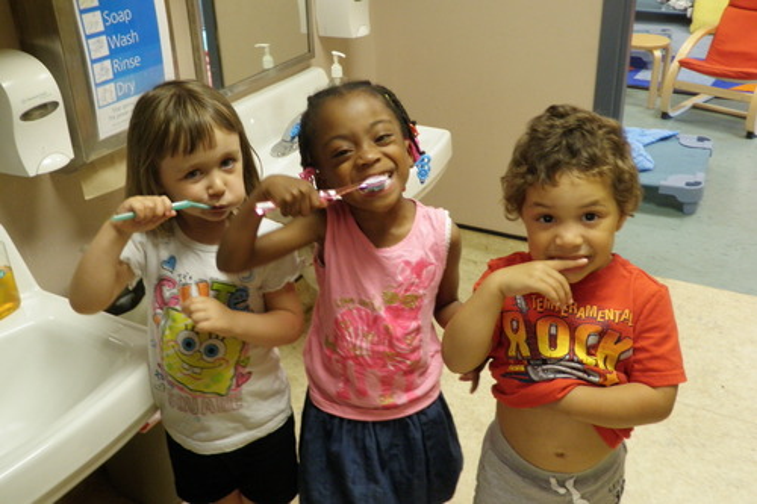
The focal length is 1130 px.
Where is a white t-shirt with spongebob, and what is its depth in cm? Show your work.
Location: (209, 362)
Opposite edges: (176, 226), (239, 447)
Span in pixels = √((239 - 176)² + (447 - 226)²) = 230 px
Physical span ≈ 25.9 cm
Distance from the camera = focal length · physical span / span in pixels = 1130 · 25.9 / 230 = 127.2 cm
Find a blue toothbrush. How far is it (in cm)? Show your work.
Location: (174, 206)
Opposite edges: (111, 218), (211, 206)
Span in pixels = √((211 - 111)² + (218 - 206)²) = 101 px
Physical span ≈ 10.6 cm
Distance from the camera = focal length · physical span / span in pixels = 1130 · 10.6 / 101 = 118.6 cm
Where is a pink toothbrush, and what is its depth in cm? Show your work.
Location: (335, 192)
Opposite edges: (255, 211), (389, 179)
Span in pixels = √((389 - 255)² + (211 - 179)²) = 138 px
Physical span ≈ 14.2 cm
Distance from the camera = focal length · physical span / span in pixels = 1130 · 14.2 / 138 = 116.3 cm
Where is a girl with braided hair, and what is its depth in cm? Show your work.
Location: (364, 303)
Opposite edges: (339, 88), (388, 500)
Span in pixels = √((388 - 339)² + (500 - 88)²) = 415 px
Physical span ≈ 45.0 cm
Distance from the camera = focal length · physical span / span in pixels = 1130 · 45.0 / 415 = 122.5 cm
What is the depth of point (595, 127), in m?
1.17
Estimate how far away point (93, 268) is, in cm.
121.0
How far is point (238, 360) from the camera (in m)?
1.28
